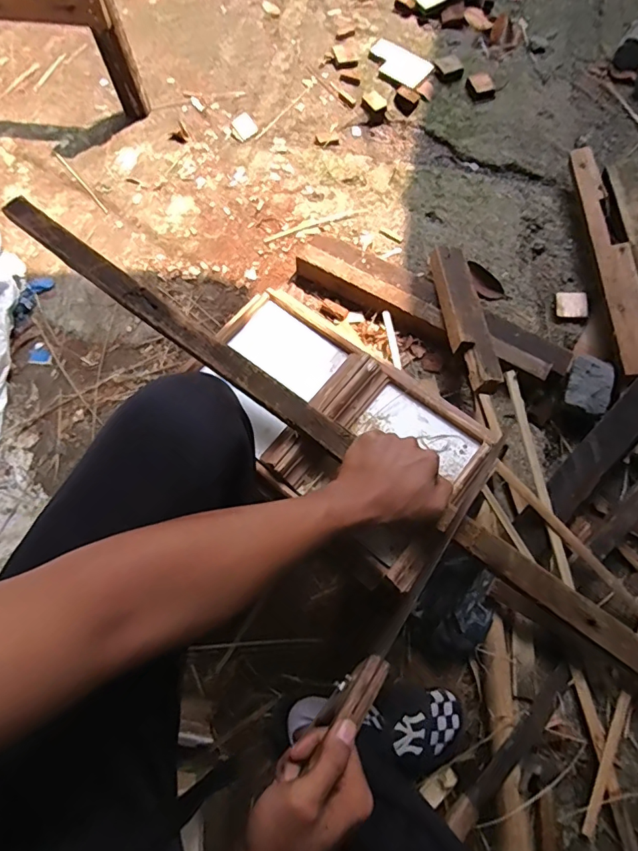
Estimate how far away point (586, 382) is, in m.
0.850
